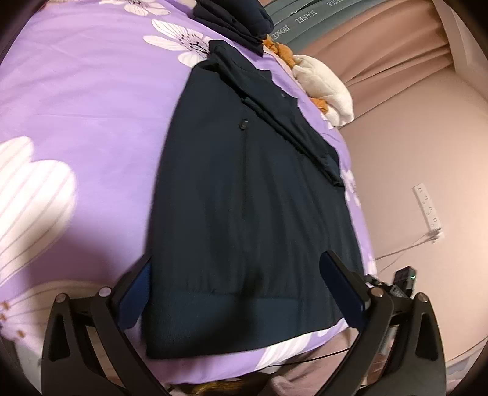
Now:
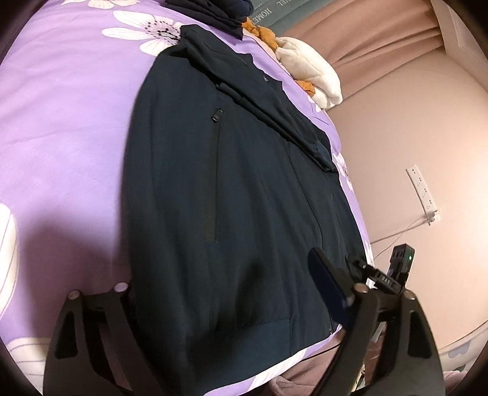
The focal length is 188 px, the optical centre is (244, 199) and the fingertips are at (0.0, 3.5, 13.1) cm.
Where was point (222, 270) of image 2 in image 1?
[247, 241]
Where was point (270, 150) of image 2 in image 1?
[286, 158]
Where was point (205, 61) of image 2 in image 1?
[233, 77]
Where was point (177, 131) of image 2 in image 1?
[214, 133]
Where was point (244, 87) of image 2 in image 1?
[266, 103]
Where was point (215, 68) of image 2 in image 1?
[241, 83]
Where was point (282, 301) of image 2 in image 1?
[293, 280]
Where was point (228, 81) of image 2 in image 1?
[252, 96]
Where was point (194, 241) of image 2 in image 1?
[227, 214]
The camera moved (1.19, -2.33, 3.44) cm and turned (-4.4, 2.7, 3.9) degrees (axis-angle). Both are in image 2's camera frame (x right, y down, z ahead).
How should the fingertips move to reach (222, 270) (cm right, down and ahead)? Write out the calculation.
Match in image 1: (247, 241)
Lens distortion: too large to triangulate
Depth by eye ≈ 11.7 cm
Right of the camera ≈ -1.5 cm
Down from the camera ≈ 4.7 cm
From the fingertips = (right, down, depth) − fingertips = (-1.5, 4.7, 11.7) − (0.0, 3.5, 13.1) = (-1.5, 1.2, -1.4) cm
Between the fingers? yes
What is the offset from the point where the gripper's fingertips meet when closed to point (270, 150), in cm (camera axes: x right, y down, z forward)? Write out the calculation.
Match in image 1: (286, 158)
Lens distortion: small
With the camera's turn undone = (286, 158) rotated by (4.4, -2.7, -3.9) degrees = (274, 141)
Parallax in y = 141 − 150 = -9 px, too small to triangulate
Depth by eye ≈ 25.7 cm
Right of the camera ≈ 3.6 cm
Down from the camera ≈ -7.0 cm
From the fingertips = (right, down, depth) − fingertips = (3.6, -7.0, 25.7) − (0.0, 3.5, 13.1) = (3.6, -10.5, 12.6) cm
Between the fingers? no
